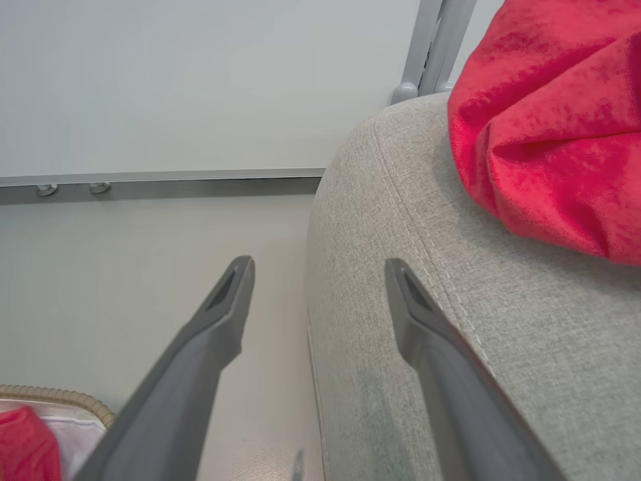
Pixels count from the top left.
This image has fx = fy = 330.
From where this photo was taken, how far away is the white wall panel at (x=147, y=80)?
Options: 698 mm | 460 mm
460 mm
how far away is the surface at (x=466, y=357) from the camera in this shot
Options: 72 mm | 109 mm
72 mm
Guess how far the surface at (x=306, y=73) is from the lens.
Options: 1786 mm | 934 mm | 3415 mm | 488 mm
488 mm
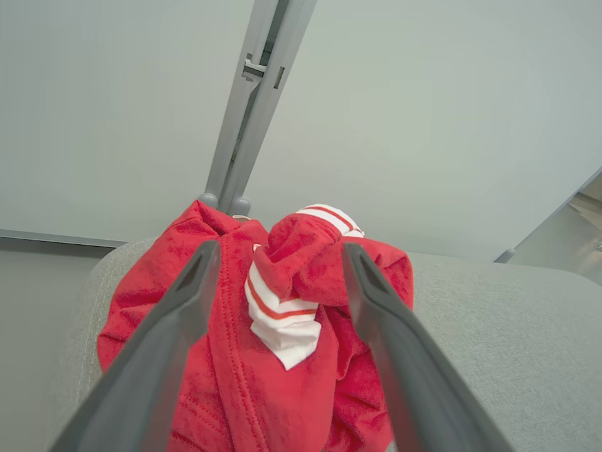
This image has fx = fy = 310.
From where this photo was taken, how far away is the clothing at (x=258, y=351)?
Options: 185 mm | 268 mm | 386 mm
185 mm
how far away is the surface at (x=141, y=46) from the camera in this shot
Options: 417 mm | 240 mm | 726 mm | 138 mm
417 mm
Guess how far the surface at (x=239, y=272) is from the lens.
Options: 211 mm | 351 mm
211 mm
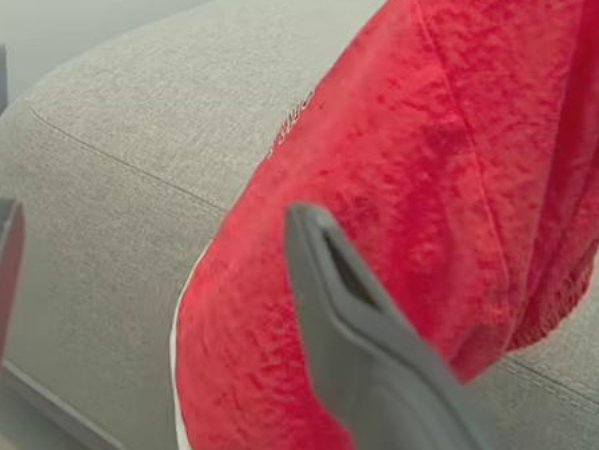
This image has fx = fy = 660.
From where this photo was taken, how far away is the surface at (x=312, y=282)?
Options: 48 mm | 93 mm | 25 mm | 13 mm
93 mm
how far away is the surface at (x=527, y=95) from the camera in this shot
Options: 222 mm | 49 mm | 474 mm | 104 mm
222 mm
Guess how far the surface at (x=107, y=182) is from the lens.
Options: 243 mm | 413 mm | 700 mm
413 mm
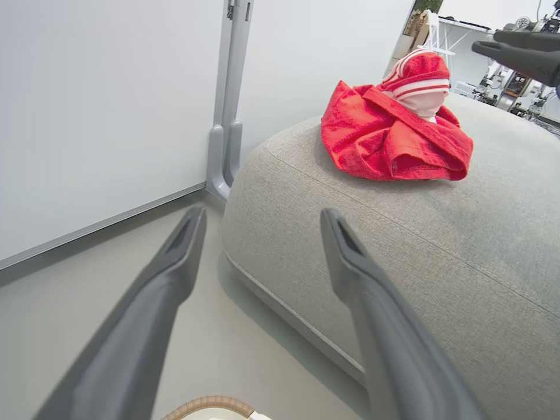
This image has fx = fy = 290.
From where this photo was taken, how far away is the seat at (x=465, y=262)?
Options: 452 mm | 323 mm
323 mm
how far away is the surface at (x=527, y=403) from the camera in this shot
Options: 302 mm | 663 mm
302 mm
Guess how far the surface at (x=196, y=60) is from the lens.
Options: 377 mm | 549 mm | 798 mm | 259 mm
549 mm
